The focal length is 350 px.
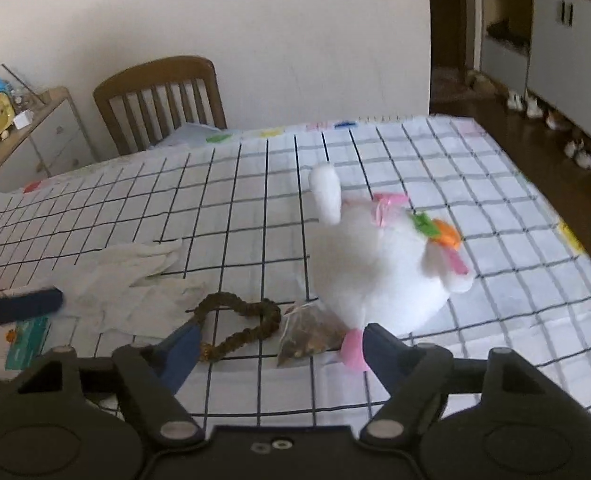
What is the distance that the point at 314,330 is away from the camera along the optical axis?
0.246 m

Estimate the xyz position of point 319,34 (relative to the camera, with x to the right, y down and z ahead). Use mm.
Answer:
(83, -664, 994)

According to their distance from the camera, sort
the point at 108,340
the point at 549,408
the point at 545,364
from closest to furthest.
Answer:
the point at 549,408 → the point at 545,364 → the point at 108,340

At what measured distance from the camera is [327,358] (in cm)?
24.5

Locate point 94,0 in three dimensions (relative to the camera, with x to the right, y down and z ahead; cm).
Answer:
(-63.4, -77.9, 79.2)

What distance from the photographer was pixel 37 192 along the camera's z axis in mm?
506

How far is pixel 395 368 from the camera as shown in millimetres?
99

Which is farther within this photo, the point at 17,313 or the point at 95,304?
the point at 95,304

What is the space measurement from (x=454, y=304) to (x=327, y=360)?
0.111m

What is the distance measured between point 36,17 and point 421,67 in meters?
1.374

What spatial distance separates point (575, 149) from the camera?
153.1 cm

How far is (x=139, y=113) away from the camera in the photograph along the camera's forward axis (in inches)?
42.13

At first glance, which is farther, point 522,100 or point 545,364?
point 522,100

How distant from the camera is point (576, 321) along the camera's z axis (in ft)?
0.726

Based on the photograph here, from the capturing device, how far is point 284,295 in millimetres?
292

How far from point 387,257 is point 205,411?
0.537ft

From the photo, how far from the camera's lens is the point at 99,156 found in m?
1.188

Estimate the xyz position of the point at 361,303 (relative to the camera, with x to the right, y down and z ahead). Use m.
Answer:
(0.042, 0.040, 0.218)

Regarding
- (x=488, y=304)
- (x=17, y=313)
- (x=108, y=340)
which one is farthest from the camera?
(x=108, y=340)

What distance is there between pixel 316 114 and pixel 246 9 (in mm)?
449

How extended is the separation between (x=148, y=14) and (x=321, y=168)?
1043mm

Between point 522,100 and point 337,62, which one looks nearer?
point 337,62

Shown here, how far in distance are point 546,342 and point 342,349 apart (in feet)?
0.548
